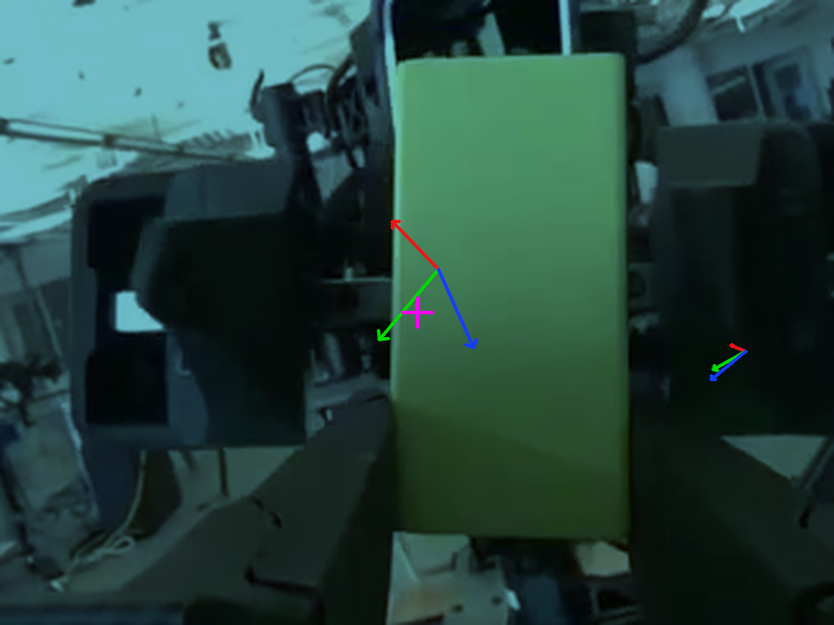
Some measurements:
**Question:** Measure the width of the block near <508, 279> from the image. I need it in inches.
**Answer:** 1.0

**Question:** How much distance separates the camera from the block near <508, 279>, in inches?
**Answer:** 3.7

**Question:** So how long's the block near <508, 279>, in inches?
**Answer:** 2.2

